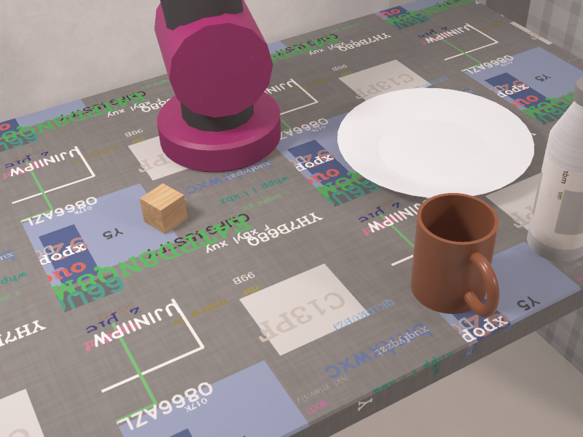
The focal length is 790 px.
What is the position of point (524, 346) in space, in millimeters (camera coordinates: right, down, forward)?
(454, 249, 1539)

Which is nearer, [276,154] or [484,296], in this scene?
[484,296]

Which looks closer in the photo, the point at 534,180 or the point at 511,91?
the point at 534,180

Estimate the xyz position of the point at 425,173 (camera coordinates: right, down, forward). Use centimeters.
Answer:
(13.8, -4.6, 81.1)

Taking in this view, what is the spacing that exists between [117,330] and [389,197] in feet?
0.979

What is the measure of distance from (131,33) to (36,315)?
0.574 meters

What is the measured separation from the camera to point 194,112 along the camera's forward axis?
784 millimetres

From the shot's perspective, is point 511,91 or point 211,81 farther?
point 511,91

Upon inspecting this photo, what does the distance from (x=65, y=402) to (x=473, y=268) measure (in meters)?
0.338

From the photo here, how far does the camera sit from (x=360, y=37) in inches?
41.41

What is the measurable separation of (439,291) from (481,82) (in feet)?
1.279

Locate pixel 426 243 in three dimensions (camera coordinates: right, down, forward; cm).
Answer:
(10.9, 2.0, 63.4)

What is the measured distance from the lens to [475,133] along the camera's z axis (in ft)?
2.834

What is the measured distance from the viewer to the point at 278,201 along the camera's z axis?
790 mm

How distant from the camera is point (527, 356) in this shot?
151.9 cm

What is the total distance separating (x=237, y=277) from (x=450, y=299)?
0.621ft

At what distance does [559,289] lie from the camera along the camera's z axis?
685 mm

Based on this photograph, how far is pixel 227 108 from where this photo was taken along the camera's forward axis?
0.791 metres

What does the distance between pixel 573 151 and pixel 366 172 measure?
0.218 m

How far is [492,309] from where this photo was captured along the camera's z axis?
2.020ft

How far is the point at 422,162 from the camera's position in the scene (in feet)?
2.712

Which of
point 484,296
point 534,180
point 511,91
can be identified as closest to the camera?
point 484,296

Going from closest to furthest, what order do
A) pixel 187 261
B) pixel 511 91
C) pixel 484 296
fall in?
pixel 484 296 < pixel 187 261 < pixel 511 91
